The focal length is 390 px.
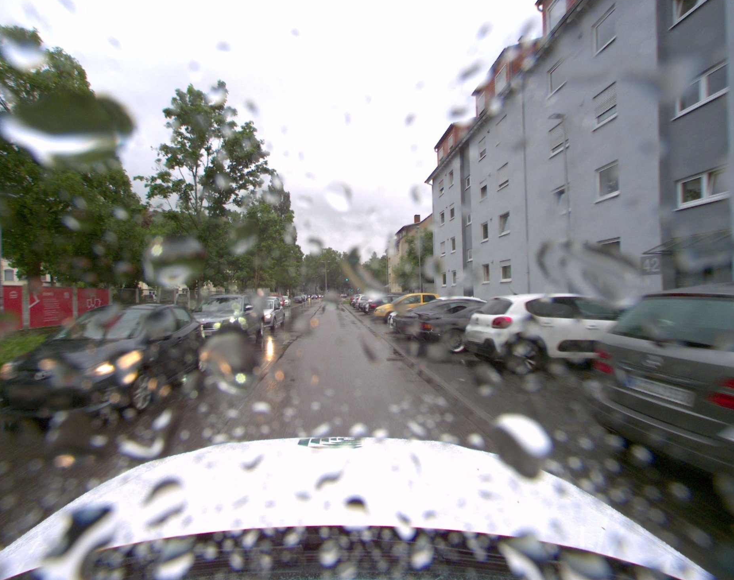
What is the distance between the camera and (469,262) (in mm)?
30266

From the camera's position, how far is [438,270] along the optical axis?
123 feet

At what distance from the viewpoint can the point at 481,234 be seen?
27104 millimetres

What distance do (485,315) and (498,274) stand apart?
57.9 ft

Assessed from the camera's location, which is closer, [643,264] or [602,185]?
[643,264]

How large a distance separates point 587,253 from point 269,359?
13718mm

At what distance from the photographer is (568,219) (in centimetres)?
1694

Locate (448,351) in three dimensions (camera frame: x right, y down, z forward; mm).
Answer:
(2032, 1567, 10225)

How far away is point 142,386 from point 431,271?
132 feet

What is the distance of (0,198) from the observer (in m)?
13.1

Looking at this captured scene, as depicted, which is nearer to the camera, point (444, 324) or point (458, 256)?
point (444, 324)

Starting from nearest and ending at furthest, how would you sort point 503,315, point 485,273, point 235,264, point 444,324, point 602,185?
point 503,315, point 444,324, point 602,185, point 485,273, point 235,264

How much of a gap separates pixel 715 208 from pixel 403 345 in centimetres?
924

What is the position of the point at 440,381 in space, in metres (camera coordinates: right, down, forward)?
(1.22, 1.55, 6.80)

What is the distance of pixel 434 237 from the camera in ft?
126

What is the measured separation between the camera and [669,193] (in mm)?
13008

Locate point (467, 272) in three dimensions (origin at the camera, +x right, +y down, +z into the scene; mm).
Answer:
(7530, -1357, 30784)

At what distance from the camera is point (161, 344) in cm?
545

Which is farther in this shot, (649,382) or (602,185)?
(602,185)

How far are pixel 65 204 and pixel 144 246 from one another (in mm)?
4249

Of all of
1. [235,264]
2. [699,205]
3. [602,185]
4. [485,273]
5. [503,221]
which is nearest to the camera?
[699,205]

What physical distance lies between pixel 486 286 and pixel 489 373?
1988 centimetres

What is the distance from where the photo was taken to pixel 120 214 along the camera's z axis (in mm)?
15249
